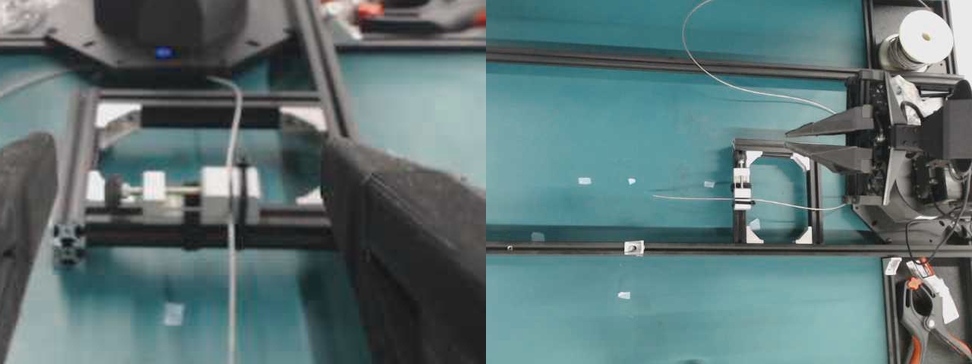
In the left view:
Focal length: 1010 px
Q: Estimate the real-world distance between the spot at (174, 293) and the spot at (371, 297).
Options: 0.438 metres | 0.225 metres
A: 0.438 metres
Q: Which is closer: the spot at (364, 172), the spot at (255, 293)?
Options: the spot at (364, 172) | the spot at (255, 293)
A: the spot at (364, 172)
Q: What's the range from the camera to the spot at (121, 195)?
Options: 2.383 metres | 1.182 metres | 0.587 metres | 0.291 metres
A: 0.587 metres
